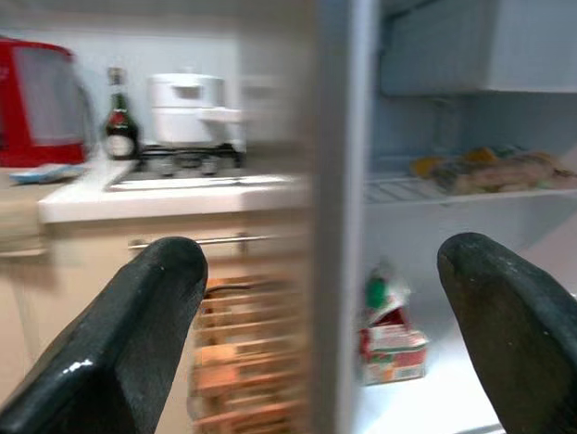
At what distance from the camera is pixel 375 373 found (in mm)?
382

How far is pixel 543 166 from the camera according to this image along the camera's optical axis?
0.426 metres

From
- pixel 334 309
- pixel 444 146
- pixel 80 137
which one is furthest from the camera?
pixel 80 137

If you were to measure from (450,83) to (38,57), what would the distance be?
0.826 m

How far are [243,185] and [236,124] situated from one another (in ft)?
0.688

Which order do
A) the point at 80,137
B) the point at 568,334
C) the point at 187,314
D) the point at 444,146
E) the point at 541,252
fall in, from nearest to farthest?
the point at 568,334 → the point at 187,314 → the point at 541,252 → the point at 444,146 → the point at 80,137

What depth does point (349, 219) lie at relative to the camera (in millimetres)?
269

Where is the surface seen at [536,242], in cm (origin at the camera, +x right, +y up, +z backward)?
(33.9, -3.5, -50.5)

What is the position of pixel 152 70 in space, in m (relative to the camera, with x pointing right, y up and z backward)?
(-0.323, 0.345, -0.892)

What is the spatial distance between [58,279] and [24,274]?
1.95 inches

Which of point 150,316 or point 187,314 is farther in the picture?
point 187,314

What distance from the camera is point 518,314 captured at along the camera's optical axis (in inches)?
2.72

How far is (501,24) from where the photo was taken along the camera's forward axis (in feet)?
1.152

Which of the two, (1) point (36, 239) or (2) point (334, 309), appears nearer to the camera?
(2) point (334, 309)

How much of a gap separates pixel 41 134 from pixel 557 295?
97.7cm

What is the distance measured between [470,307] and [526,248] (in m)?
0.511

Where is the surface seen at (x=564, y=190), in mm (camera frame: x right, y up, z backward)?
(333, 32, -446)

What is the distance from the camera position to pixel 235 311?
24.19 inches

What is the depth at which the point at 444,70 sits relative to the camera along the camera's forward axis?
427 millimetres

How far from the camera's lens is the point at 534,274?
72mm

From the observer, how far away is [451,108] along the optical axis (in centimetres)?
59.0

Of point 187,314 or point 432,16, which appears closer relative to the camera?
point 187,314

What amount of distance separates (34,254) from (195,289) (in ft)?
2.092
